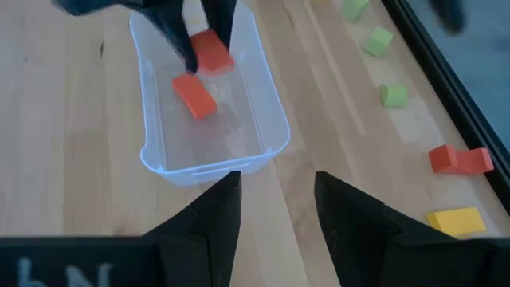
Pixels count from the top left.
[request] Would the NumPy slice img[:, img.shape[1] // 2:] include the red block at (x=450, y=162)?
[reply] yes
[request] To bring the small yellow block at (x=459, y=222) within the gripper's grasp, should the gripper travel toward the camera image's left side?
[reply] no
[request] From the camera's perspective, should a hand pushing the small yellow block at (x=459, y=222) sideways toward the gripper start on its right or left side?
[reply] right
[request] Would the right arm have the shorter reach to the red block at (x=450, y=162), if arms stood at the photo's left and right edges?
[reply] yes
